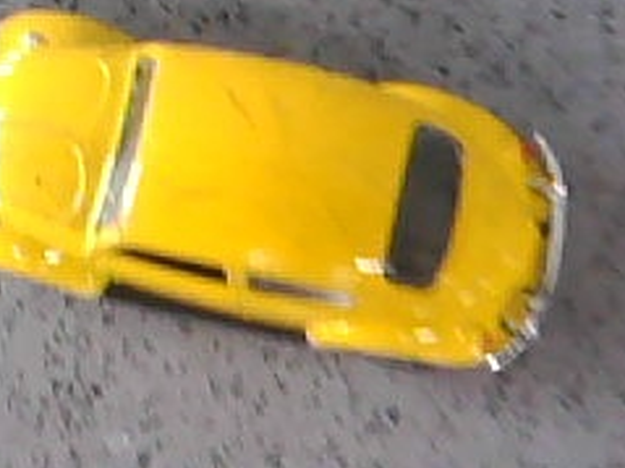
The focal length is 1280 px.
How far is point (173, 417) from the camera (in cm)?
23.9
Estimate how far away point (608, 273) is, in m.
0.23
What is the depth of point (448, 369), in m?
0.23
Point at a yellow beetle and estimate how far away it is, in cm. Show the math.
Pixel: (383, 220)
Opposite edges: (224, 313), (276, 60)
Size in the image = sqrt((276 - 224)^2 + (313 - 60)^2) = 258 px
True size: about 4.4 cm
Distance = focal length * true size / size in the image = 1280 * 4.4 / 258 = 21.8 cm
